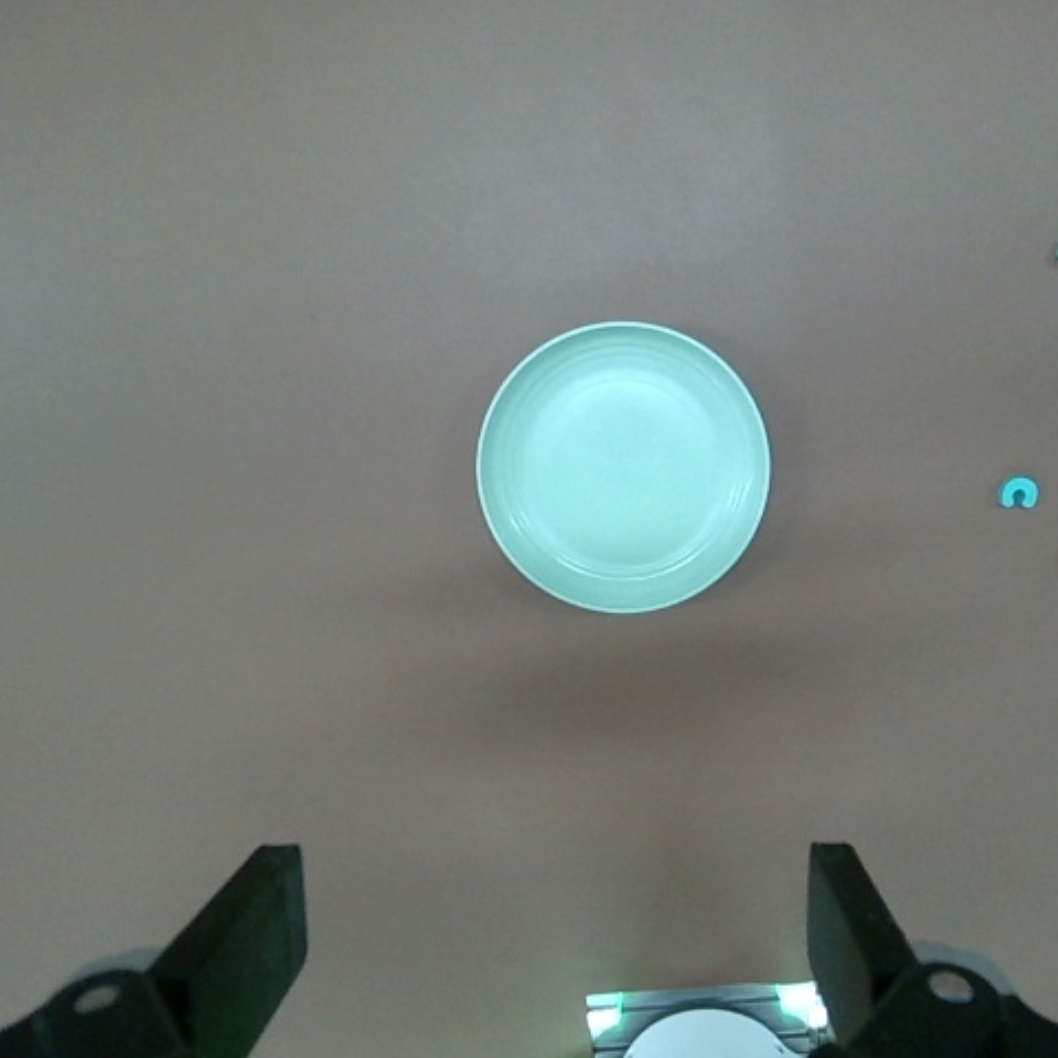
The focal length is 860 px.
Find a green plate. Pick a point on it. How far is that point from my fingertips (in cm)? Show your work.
Where the fingertips would meet: pixel (559, 861), depth ≈ 16.4 cm
Green plate: pixel (622, 441), depth ≈ 58.6 cm
Forward = object depth − fingertip depth = 58.6 − 16.4 = 42.2 cm
Right of the fingertips ≈ 1.7 cm
Down from the fingertips ≈ -12.8 cm
Total distance = √(forward² + right² + down²) = √(42.2² + 1.7² + (-12.8)²) = 44.1 cm
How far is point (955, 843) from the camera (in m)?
0.655
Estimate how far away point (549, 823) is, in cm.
65.6
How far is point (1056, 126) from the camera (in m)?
0.545
